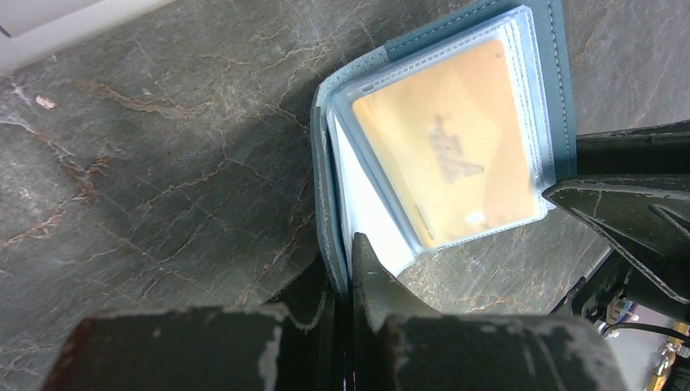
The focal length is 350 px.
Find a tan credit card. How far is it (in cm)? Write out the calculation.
Pixel: (439, 122)
Opposite edges: (391, 182), (519, 124)
Span in pixels = sqrt((519 - 391)^2 + (182 - 124)^2) = 141 px
Actual span ≈ 5.3 cm
Distance = focal length * actual span / span in pixels = 350 * 5.3 / 141 = 13.2 cm
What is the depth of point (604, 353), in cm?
3.1
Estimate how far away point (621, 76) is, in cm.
27.1
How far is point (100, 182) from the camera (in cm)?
10.0
